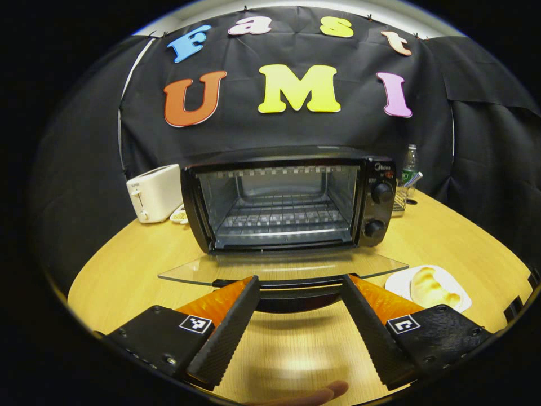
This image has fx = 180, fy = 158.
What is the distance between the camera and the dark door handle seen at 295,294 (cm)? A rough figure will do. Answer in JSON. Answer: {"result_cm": 13}
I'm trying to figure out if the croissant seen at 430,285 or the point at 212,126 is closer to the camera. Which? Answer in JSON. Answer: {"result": "croissant seen at 430,285"}
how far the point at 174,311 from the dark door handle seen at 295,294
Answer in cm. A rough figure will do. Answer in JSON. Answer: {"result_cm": 10}
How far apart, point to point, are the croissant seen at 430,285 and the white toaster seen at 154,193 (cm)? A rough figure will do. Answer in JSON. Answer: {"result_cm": 64}
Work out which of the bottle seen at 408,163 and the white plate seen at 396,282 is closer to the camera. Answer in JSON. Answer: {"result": "white plate"}
